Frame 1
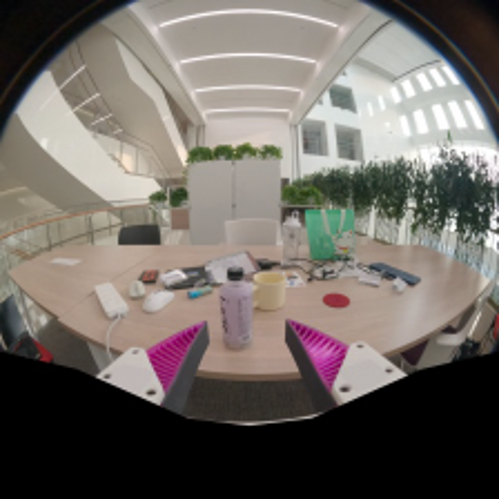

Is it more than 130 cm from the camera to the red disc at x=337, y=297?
No
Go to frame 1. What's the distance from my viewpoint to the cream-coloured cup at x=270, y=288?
The camera is 51.3 cm from the cream-coloured cup at x=270, y=288.
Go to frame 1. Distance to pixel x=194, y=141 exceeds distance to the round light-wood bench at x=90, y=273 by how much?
Pixel x=194, y=141 is 643.9 cm farther back.
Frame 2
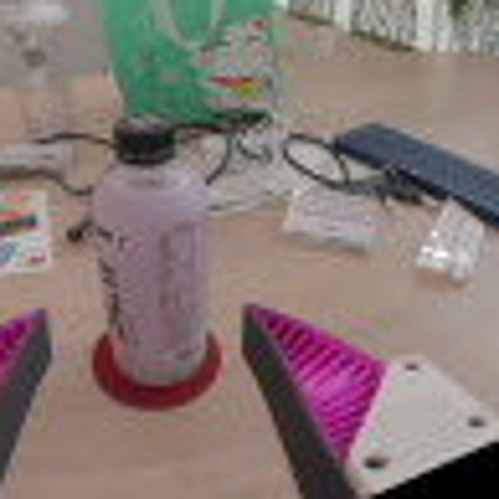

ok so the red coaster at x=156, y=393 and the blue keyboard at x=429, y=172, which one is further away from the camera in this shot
The blue keyboard is the farther one.
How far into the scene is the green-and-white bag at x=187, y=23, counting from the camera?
About 55.0 cm from the camera.
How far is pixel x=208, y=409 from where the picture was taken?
Looks like 28.0 cm.
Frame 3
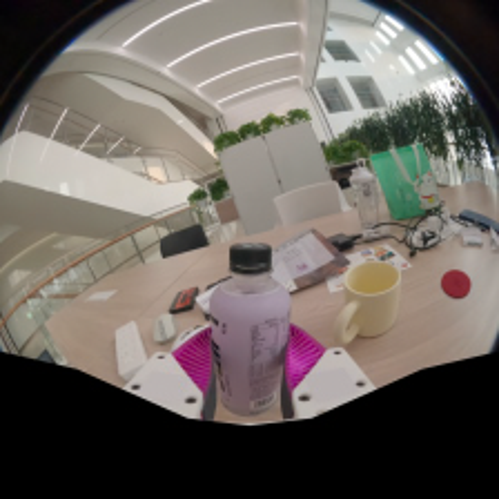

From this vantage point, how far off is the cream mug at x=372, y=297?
The cream mug at x=372, y=297 sits about 20.9 cm away.
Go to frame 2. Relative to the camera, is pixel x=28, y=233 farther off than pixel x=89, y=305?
Yes
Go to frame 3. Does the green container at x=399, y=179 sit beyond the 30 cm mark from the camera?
Yes
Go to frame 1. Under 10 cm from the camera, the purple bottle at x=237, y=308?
No
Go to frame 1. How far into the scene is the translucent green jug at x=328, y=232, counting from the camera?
91.9 cm, roughly.
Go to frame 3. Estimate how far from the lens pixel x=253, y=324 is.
Pixel x=253, y=324 sits about 9.8 cm away.
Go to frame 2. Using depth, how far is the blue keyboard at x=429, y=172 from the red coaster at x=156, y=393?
Estimated: 42.2 cm.
